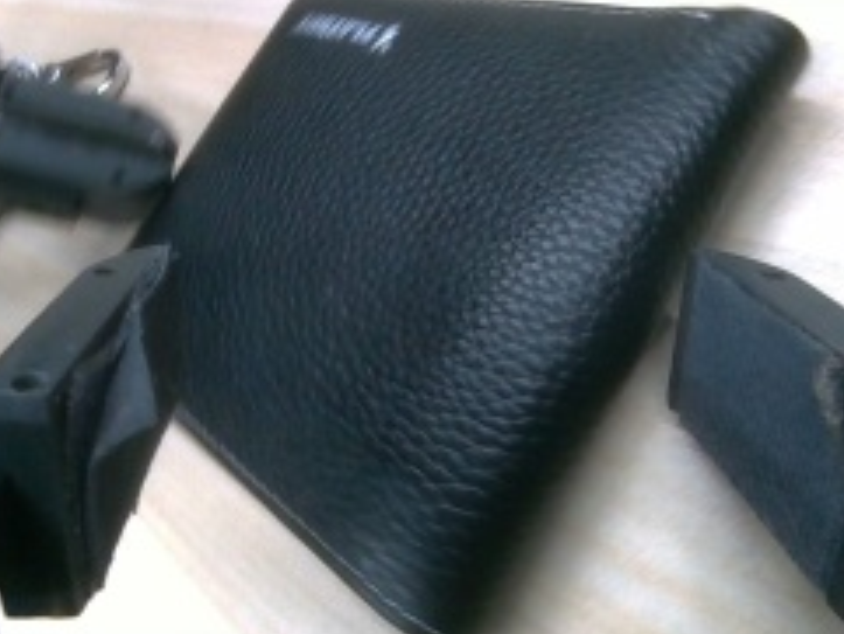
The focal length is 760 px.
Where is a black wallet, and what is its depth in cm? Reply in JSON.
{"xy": [464, 155], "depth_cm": 12.8}
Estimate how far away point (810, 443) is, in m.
0.07
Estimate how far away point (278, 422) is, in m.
0.13
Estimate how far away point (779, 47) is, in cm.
11.3
